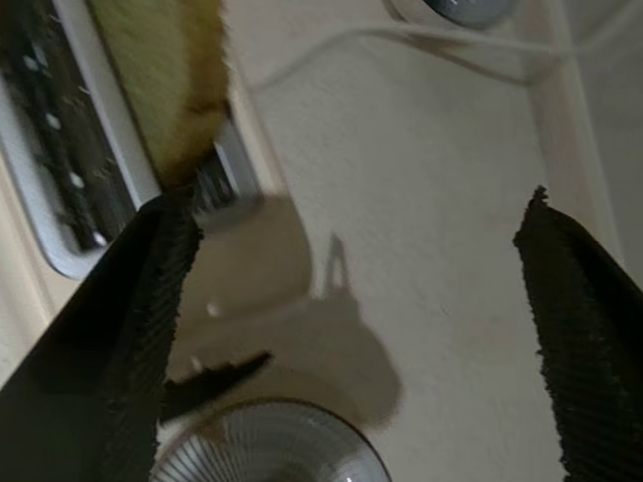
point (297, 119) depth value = 488mm
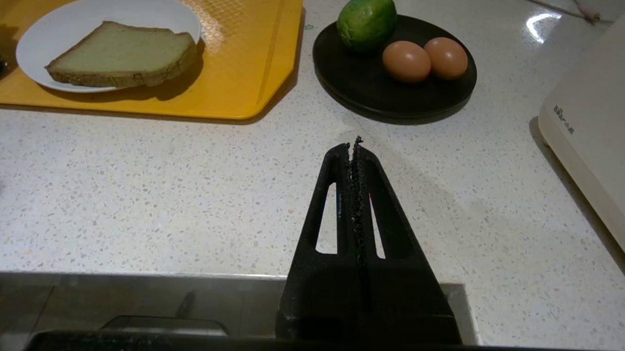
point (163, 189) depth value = 307mm
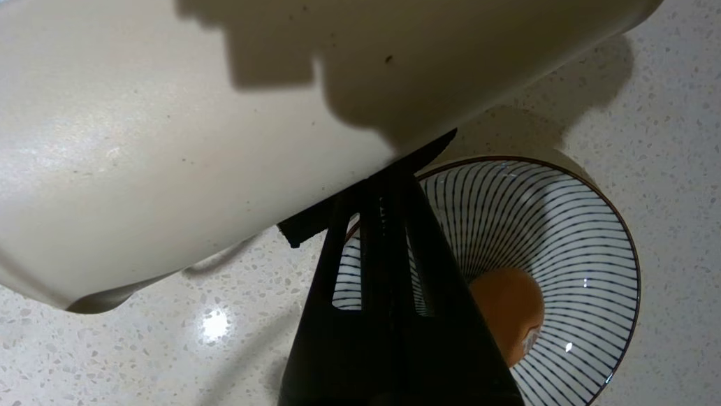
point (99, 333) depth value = 230mm
